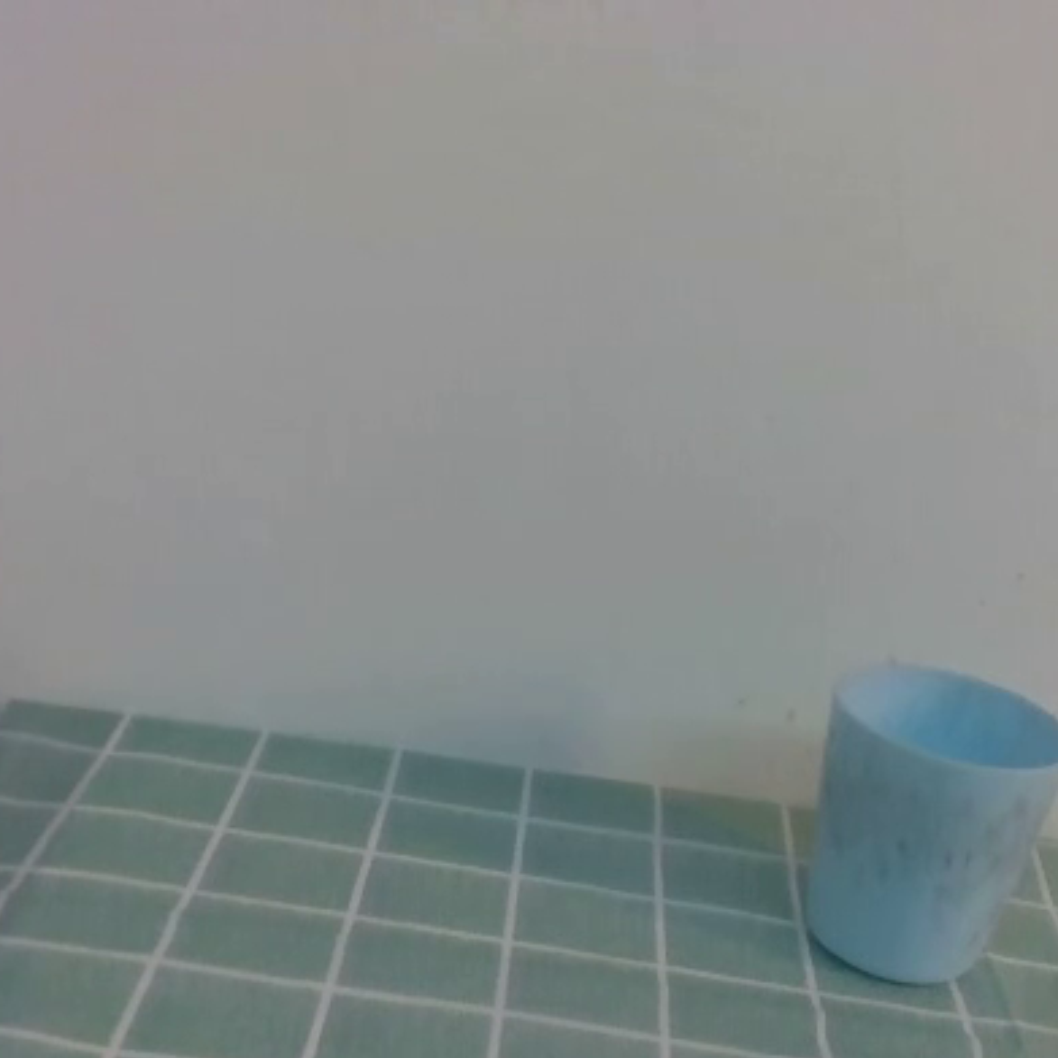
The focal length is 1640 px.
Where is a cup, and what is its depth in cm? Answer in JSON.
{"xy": [943, 821], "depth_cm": 50.0}
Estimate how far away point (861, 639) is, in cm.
61.4
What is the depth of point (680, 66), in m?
0.516
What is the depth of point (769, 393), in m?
0.567
